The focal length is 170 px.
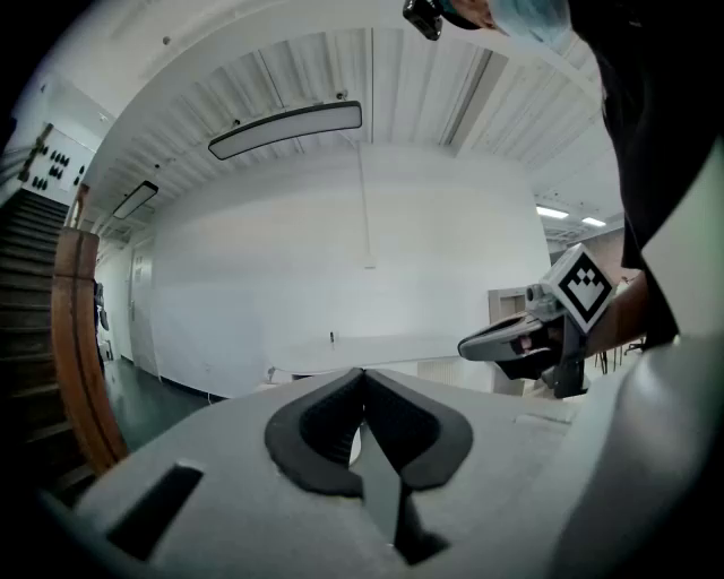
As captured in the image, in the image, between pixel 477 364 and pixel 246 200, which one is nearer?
pixel 477 364

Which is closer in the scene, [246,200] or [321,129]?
[321,129]

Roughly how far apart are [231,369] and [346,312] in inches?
51.38

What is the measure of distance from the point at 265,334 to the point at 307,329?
0.402 m

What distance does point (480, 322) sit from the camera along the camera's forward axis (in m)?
1.291

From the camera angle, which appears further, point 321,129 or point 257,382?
point 257,382

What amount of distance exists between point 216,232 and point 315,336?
5.036 feet

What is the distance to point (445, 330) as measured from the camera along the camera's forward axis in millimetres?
1297

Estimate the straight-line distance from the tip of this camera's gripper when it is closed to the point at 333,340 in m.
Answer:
1.157

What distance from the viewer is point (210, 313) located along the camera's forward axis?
1.388 metres

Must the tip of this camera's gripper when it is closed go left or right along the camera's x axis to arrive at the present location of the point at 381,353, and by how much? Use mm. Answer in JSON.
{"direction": "right", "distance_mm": 102}

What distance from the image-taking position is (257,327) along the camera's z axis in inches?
53.53

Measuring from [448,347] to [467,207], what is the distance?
1.315 m

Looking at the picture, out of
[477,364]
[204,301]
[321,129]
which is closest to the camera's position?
[321,129]

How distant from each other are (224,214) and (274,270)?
0.966 m

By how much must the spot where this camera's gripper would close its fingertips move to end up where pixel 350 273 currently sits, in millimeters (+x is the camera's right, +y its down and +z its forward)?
(-100, -164, 1255)

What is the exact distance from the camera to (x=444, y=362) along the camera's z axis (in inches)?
33.24

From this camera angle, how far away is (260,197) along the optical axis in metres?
1.467

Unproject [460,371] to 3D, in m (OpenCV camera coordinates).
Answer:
(0.579, 0.496, 0.853)

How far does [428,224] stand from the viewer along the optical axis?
137.7cm

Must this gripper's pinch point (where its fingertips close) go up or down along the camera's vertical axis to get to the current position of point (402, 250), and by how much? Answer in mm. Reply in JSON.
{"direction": "up", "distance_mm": 353}

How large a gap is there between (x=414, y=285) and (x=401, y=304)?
19.1 cm

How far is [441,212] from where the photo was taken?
1.382 meters

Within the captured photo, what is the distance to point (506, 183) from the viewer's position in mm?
1389

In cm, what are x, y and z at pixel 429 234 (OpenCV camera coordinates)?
(57.9, -44.7, 136.9)

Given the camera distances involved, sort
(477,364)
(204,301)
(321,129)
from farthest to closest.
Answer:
(204,301), (477,364), (321,129)

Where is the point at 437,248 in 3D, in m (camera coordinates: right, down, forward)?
(0.640, -0.327, 1.357)
